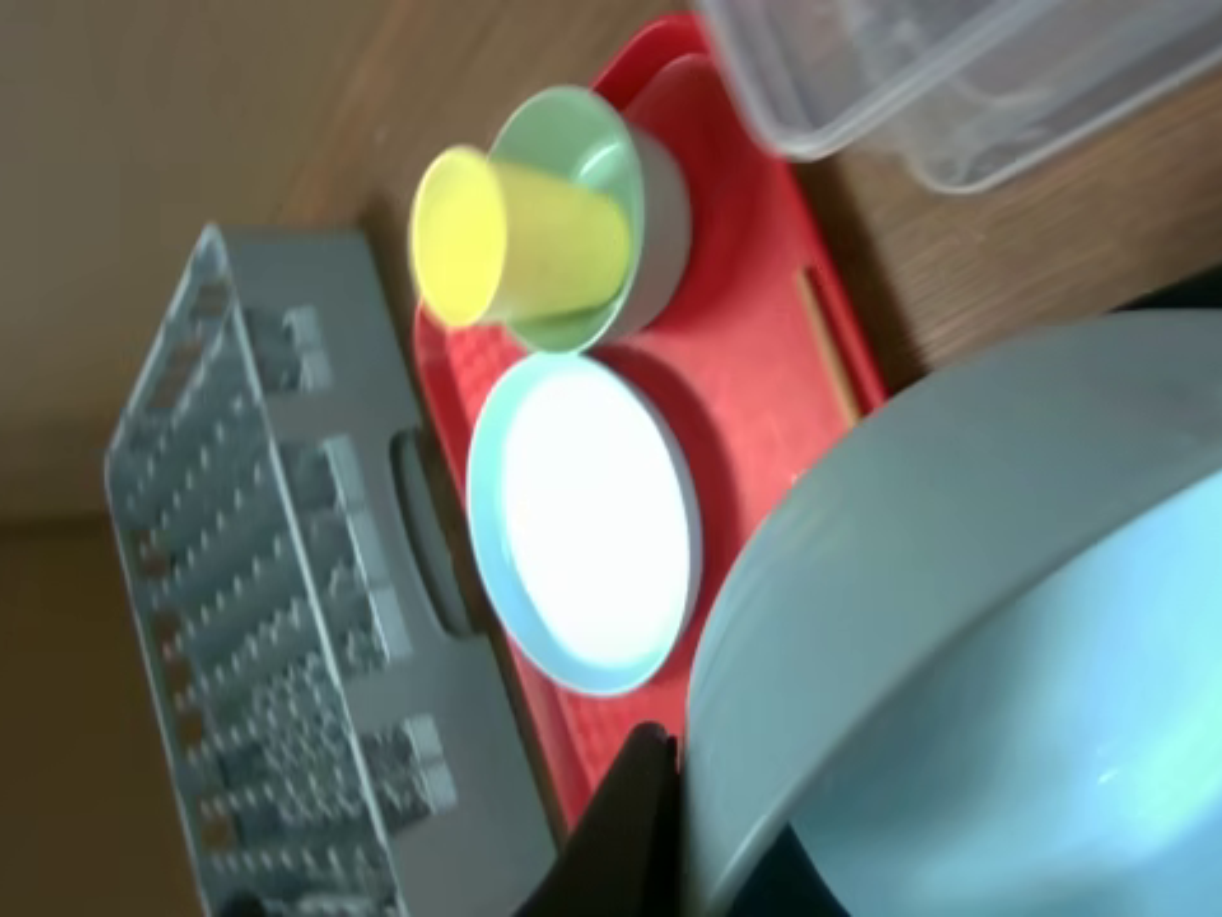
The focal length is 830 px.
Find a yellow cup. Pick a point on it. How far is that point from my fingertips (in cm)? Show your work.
Where the fingertips would meet: at (680, 759), depth: about 9.5 cm
Yellow cup: at (518, 238), depth: about 34.3 cm
Forward = object depth - fingertip depth = 34.3 - 9.5 = 24.8 cm
Right of the fingertips: about -6.8 cm
Down from the fingertips: about -12.5 cm
Total distance = sqrt(forward^2 + right^2 + down^2) = sqrt(24.8^2 + (-6.8)^2 + (-12.5)^2) = 28.6 cm
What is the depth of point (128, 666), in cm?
90.6
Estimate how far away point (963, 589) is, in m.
0.060
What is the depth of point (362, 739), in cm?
48.5
